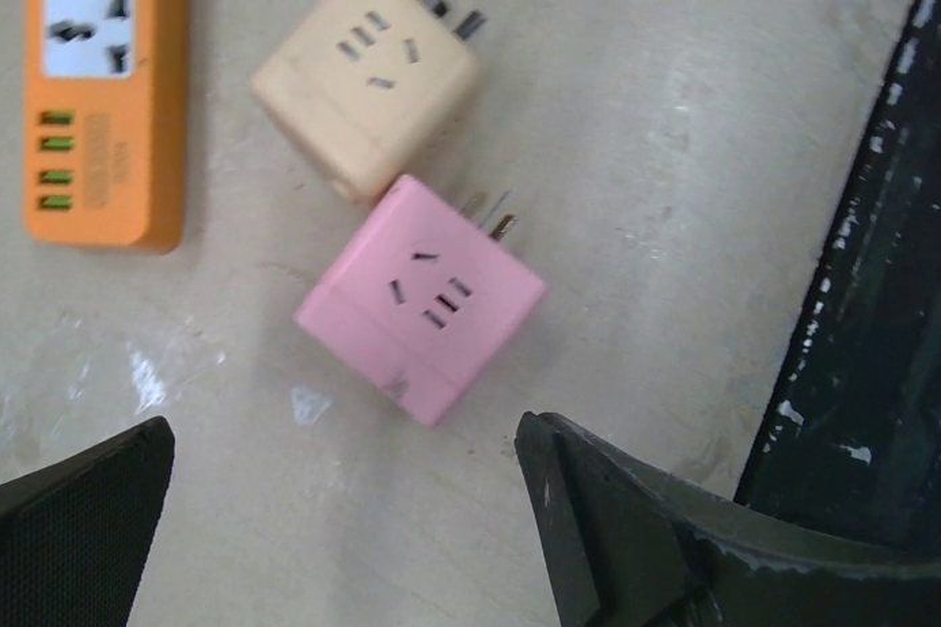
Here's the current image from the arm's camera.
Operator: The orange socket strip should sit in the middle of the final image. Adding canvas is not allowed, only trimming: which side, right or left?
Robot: Right
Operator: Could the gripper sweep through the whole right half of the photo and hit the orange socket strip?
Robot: No
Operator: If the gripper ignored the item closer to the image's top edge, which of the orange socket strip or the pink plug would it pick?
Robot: The pink plug
